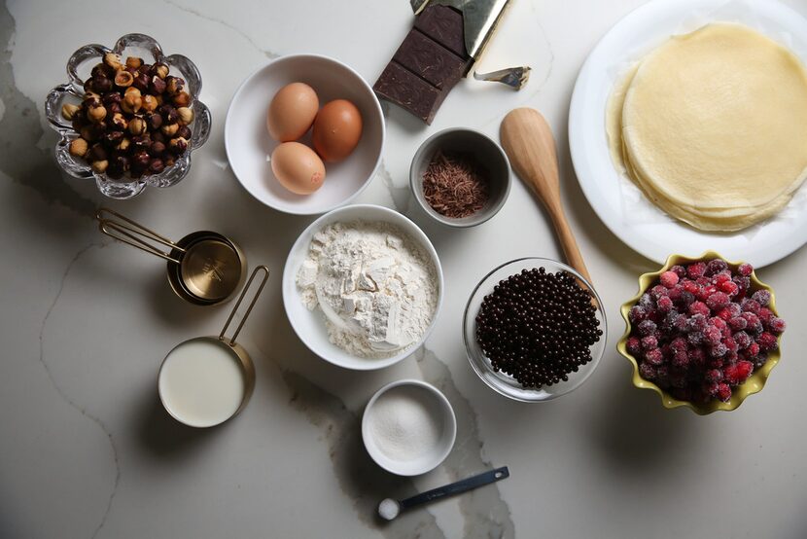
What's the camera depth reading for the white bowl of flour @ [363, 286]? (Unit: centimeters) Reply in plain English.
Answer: It's 63.5 centimetres away.
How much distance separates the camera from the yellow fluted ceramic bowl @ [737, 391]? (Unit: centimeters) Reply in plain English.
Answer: Close to 61.8 centimetres.
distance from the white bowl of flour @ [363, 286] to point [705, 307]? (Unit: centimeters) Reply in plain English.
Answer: Roughly 30.3 centimetres in a straight line.
